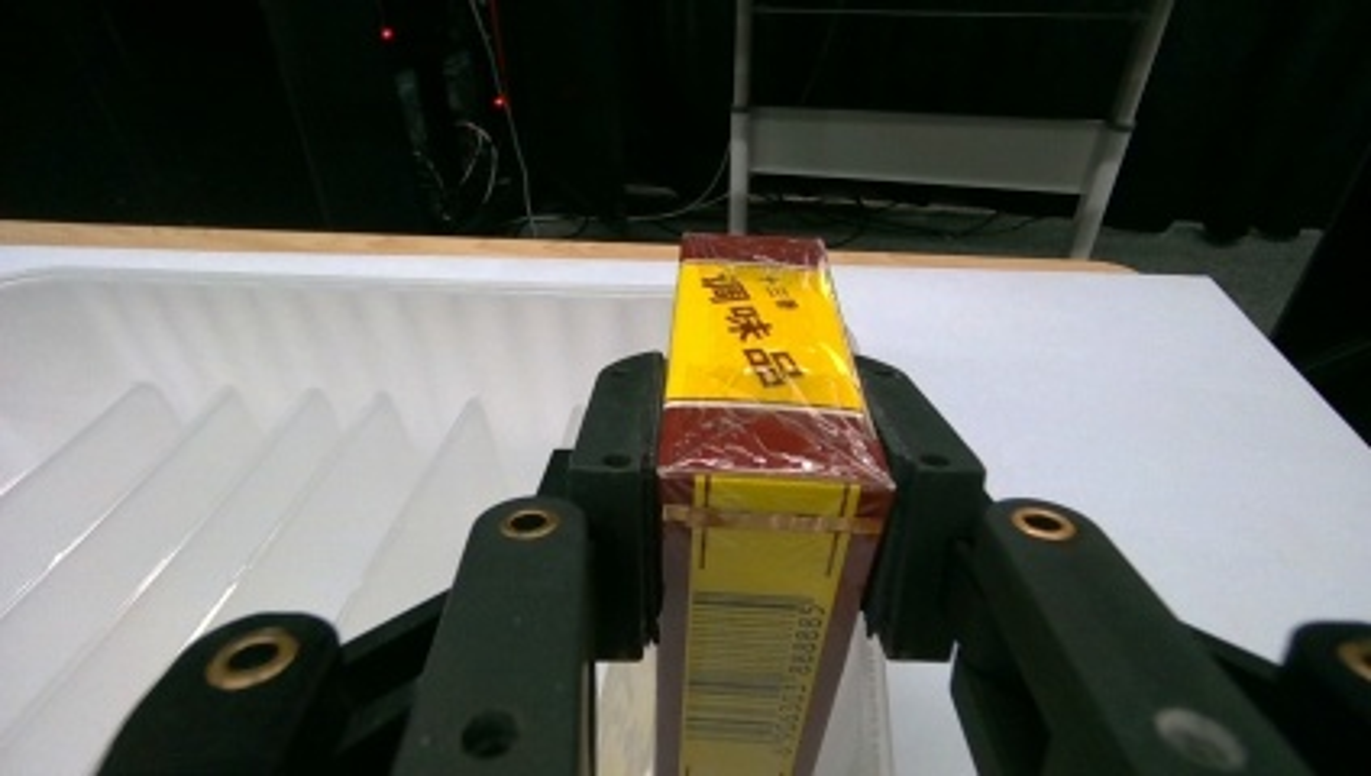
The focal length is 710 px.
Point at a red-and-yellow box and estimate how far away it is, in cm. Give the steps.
Pixel: (774, 476)
Edges: (663, 505), (886, 507)
Size in pixels = √((886 − 663)² + (507 − 505)²) = 223 px
True size ≈ 2.4 cm
Depth = focal length × true size ÷ size in pixels = 710 × 2.4 ÷ 223 = 7.6 cm
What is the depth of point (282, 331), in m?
0.192
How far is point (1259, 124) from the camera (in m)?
1.734
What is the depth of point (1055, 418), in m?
0.267
